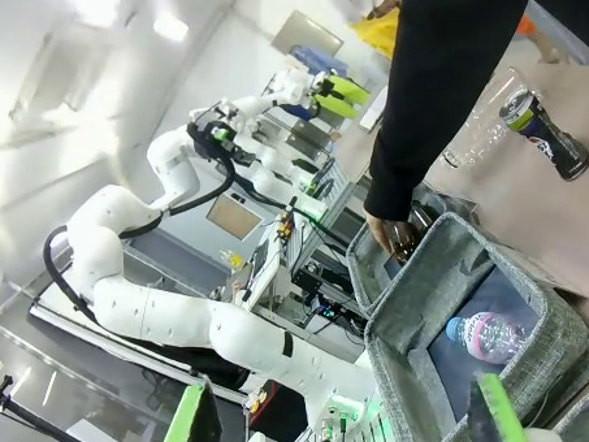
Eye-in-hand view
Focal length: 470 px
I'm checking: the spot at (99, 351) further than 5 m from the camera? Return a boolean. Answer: False
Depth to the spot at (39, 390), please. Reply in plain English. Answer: 2.89 m, roughly.
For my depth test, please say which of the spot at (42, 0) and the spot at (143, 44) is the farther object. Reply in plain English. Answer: The more distant is the spot at (143, 44).
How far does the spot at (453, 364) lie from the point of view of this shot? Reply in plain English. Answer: Close to 0.57 m.
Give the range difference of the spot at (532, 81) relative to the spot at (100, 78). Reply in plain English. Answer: Close to -2.50 m.
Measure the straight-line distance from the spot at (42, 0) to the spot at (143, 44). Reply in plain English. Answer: ~1.58 m
